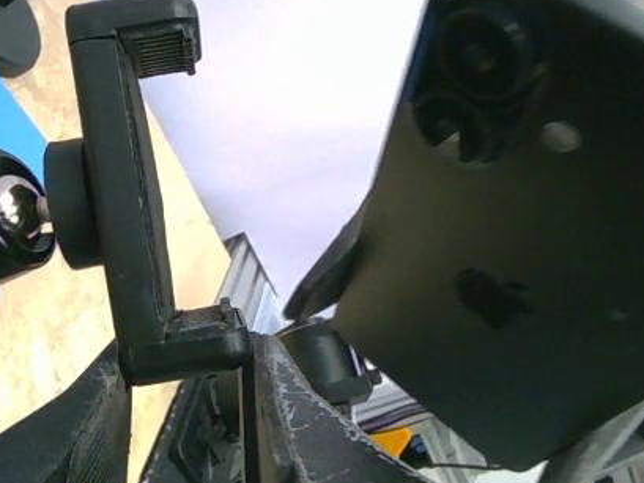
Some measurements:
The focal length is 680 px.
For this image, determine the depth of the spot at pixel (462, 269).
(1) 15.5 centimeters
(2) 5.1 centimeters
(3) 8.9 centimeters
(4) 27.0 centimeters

1

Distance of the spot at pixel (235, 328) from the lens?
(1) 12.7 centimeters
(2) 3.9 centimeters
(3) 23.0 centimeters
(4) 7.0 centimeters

1

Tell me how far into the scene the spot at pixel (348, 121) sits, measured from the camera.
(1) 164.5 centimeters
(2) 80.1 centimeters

2

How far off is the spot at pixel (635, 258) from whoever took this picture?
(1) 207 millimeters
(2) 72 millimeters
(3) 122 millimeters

3

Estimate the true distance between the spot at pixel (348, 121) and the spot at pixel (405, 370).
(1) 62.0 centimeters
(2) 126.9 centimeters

1

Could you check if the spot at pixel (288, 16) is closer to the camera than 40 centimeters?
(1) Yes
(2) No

2

